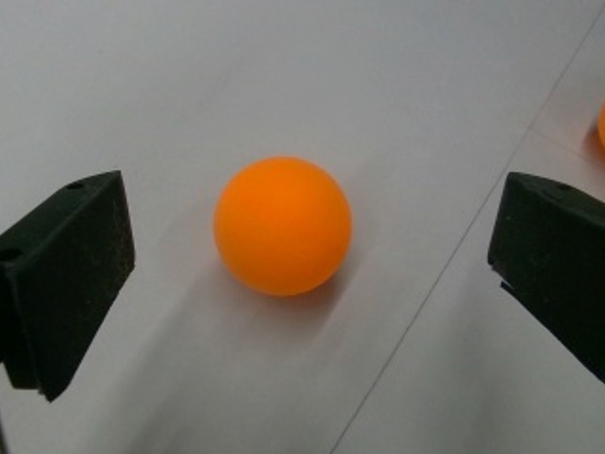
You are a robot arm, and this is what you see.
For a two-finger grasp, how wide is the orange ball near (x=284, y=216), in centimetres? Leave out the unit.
3.7
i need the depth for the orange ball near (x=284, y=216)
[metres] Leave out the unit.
0.102
